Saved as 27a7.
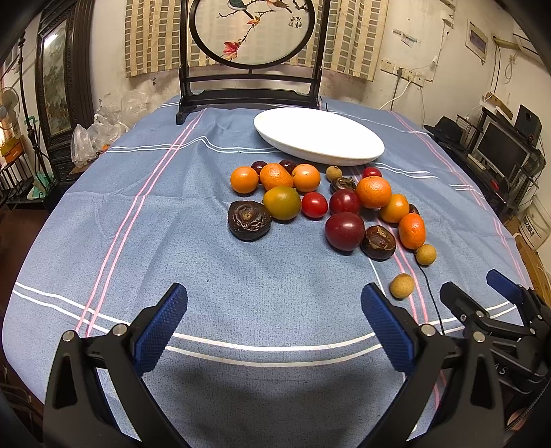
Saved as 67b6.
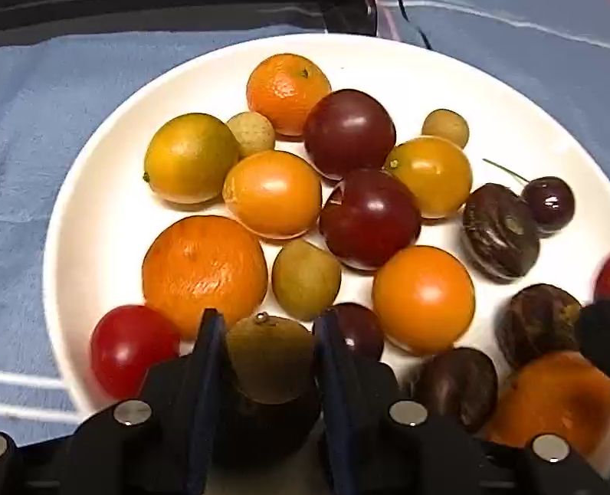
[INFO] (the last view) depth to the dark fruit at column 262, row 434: 13.4 centimeters
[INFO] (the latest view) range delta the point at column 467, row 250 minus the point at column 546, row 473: 12.7 centimeters
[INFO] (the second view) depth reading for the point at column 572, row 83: 30.9 centimeters
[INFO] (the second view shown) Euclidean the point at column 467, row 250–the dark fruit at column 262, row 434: 11.3 centimeters
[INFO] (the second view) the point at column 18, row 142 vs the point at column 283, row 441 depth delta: 7.7 centimeters
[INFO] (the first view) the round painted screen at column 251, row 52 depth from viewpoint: 38.1 centimeters
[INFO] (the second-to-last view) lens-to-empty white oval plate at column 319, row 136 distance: 40.0 centimeters
